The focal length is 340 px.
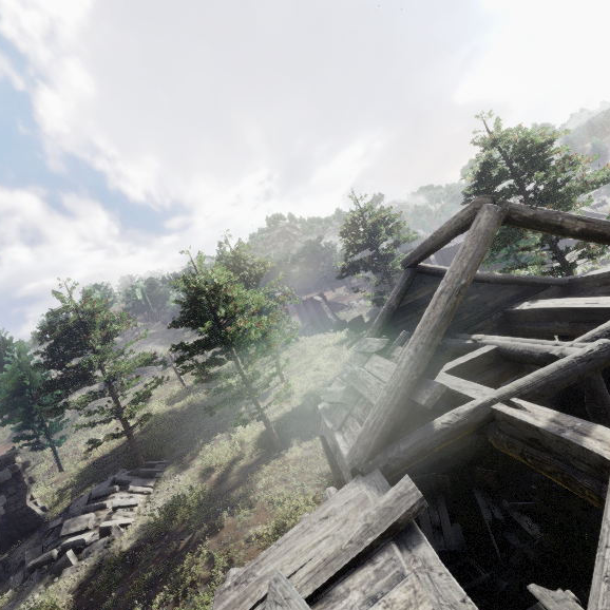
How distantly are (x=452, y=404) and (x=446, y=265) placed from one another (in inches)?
1485

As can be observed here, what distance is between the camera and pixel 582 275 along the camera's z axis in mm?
10528

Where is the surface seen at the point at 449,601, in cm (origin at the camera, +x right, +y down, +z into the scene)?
(121, 249, 294)

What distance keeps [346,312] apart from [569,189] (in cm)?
3692

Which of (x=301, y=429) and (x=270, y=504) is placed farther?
(x=301, y=429)

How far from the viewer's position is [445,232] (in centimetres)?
771

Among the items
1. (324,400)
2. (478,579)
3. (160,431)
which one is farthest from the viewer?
(160,431)

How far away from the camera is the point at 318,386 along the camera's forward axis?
73.9 feet

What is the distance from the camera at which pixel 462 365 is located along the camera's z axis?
313 inches

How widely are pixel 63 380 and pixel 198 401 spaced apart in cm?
1319

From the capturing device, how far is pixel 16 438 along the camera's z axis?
70.7 feet

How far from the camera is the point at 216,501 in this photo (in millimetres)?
13284

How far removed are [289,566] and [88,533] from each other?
1504cm

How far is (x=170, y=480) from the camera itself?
16580 mm

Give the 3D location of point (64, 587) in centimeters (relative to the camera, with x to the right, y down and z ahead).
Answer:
(-896, 1052, 1272)

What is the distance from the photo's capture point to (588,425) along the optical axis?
419cm

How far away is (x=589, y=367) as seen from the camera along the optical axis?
229 inches

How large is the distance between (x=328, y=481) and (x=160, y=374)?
40.0 metres

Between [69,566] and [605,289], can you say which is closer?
[605,289]

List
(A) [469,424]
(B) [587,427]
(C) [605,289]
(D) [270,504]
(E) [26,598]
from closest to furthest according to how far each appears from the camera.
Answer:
(B) [587,427] → (A) [469,424] → (C) [605,289] → (D) [270,504] → (E) [26,598]

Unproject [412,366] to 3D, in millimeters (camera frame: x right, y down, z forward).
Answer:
(1769, 1019, 5656)

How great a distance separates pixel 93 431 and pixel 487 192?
35631 mm

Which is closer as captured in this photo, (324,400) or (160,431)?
(324,400)
